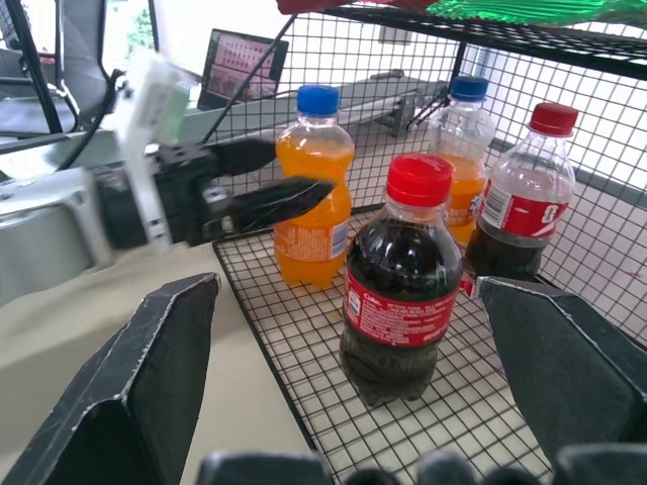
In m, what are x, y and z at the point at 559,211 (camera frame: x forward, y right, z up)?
(0.298, 0.182, 0.023)

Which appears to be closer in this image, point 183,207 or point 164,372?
point 164,372

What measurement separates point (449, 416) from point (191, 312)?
0.734ft

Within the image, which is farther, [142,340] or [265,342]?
[265,342]

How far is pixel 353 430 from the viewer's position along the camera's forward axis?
0.24 meters

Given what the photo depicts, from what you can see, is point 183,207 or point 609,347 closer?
point 609,347

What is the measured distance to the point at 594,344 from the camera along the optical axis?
0.07 meters

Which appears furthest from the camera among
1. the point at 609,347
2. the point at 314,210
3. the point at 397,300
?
the point at 314,210

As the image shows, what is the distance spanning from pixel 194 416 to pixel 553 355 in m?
0.07

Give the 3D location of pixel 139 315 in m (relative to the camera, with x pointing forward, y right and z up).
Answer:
(0.072, -0.033, -0.013)

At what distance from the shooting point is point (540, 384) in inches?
3.06

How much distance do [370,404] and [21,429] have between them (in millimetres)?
208

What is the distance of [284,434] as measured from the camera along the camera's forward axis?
0.24 meters

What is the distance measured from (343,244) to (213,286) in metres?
0.23

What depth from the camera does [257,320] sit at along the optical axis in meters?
0.31

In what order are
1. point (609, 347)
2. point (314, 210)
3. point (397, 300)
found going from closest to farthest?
point (609, 347), point (397, 300), point (314, 210)

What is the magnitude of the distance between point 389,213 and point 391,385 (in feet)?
0.36

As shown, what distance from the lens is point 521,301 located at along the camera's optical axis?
0.09 m

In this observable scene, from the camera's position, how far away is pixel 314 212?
290 mm

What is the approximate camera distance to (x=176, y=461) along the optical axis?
2.79 inches

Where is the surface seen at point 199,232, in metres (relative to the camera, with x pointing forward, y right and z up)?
(0.244, -0.072, 0.006)

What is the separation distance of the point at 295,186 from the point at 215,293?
0.533 ft

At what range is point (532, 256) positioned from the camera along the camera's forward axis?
12.67 inches
